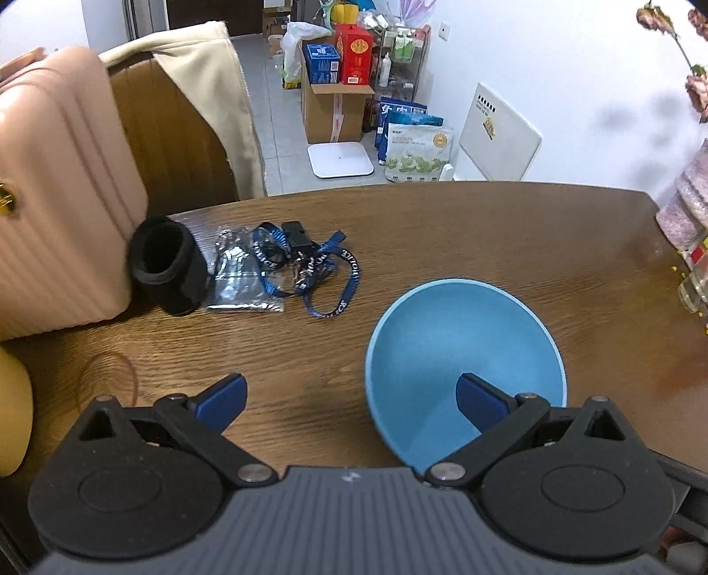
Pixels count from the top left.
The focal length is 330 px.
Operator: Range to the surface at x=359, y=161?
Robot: 1.61 meters
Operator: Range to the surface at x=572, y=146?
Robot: 0.79 meters
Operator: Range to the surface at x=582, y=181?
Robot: 0.79 meters
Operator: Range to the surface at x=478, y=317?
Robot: 0.26 meters
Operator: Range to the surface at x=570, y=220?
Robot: 0.43 meters
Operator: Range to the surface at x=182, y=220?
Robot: 0.35 meters
